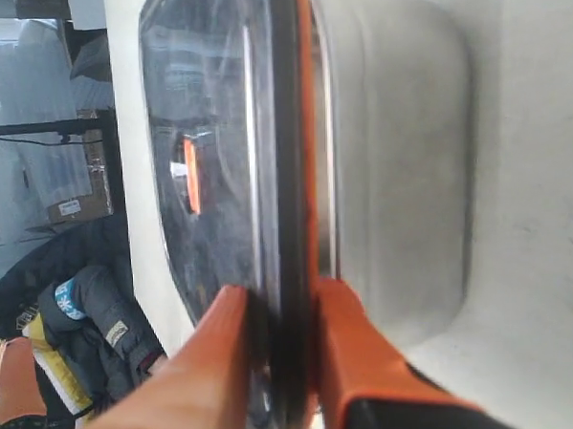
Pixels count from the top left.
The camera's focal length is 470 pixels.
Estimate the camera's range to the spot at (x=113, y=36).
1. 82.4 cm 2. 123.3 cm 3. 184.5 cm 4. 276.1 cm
1.

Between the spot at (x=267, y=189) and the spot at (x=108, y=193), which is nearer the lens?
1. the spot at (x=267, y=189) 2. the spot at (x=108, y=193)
1.

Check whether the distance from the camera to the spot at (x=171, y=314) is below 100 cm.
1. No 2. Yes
2.

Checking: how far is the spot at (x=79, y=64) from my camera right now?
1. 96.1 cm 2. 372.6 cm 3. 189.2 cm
3.

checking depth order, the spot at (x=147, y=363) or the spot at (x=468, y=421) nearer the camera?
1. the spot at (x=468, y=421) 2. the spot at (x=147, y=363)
1.

